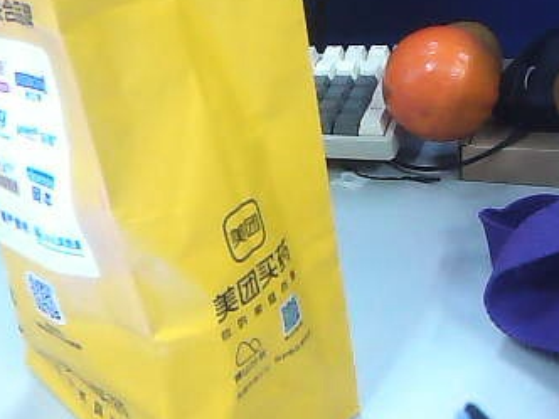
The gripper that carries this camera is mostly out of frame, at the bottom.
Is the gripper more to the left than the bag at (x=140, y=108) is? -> no
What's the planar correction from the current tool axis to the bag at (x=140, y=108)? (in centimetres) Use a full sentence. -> In the gripper's frame, pointing the fingers straight at the bag at (x=140, y=108) calls for a shift of 2 cm left and 4 cm down.
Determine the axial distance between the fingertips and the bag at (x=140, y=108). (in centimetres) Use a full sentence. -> Moving straight along its axis, the tool tip reaches the level of the bag at (x=140, y=108) after 14 cm.
